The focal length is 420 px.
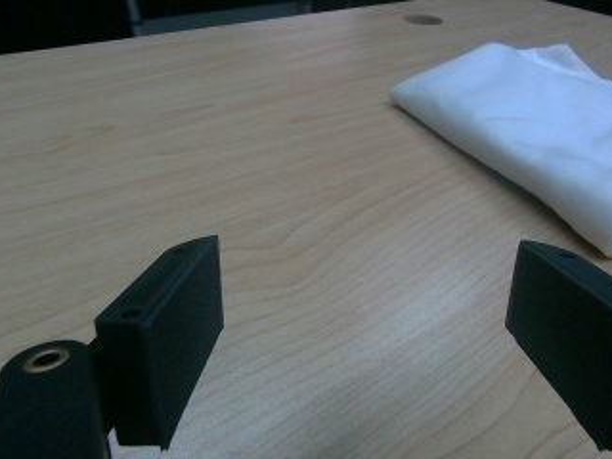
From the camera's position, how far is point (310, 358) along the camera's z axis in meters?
0.150

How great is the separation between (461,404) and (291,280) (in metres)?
0.081

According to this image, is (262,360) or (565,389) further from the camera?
(262,360)

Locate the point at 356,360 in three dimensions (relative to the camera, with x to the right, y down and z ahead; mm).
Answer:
(18, 47, 149)

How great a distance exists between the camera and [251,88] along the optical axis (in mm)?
336

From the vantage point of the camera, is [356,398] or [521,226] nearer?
[356,398]

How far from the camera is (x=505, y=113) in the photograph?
0.797 feet

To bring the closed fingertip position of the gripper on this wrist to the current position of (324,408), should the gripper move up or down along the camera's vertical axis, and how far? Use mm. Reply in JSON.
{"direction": "down", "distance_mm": 51}

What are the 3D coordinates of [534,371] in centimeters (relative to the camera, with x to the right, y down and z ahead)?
(8.2, 5.1, 14.4)

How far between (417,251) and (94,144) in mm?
210

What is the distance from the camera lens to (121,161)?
25.2 centimetres

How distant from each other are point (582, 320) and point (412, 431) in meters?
0.075

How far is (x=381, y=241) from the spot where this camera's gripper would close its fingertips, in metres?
0.086

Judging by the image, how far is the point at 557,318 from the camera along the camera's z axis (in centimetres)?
8.0

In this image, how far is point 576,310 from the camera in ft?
0.247

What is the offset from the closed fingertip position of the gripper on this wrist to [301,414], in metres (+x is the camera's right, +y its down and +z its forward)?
(-0.016, 0.052, 0.022)

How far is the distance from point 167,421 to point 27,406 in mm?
24

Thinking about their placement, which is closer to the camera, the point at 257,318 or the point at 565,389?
the point at 565,389

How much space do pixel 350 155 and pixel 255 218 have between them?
8.1 cm

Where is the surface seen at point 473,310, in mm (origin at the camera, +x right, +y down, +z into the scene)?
(68, 33, 165)

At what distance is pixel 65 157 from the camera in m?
0.255

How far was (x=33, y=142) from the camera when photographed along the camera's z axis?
269 mm

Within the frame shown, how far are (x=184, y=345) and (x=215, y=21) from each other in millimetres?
1971

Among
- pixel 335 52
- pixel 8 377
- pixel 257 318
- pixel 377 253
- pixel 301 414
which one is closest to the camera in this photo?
pixel 8 377

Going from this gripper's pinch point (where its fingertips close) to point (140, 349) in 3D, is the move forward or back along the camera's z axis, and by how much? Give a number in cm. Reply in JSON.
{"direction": "back", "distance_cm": 4.6}

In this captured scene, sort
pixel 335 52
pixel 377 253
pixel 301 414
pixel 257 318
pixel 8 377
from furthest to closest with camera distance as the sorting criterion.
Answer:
1. pixel 335 52
2. pixel 377 253
3. pixel 257 318
4. pixel 301 414
5. pixel 8 377

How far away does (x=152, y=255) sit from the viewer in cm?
19.0
